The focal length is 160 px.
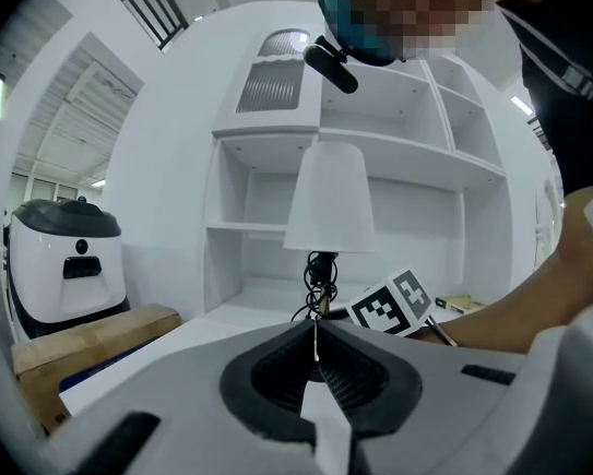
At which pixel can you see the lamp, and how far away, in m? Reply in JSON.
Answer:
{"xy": [330, 198], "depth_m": 0.215}

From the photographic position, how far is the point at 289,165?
54.9 cm

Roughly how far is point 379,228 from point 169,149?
113.8cm

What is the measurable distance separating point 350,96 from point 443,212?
0.63 metres

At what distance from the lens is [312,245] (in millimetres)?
209

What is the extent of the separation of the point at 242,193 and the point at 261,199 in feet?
0.24

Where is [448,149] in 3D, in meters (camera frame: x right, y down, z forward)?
(0.436, -0.265, 0.333)

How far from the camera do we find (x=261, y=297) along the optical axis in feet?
1.88

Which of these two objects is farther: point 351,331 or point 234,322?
point 234,322

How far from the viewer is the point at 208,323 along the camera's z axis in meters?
0.36

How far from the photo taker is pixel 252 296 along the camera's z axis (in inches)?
22.69

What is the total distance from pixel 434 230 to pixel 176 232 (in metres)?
1.16

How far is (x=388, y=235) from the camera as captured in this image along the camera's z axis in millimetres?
578

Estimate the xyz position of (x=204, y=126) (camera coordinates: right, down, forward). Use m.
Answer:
(-0.490, -0.579, 0.721)

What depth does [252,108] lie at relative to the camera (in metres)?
0.39

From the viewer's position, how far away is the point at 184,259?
697 millimetres

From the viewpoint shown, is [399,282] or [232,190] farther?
[232,190]

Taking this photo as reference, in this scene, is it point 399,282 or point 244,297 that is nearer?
point 399,282
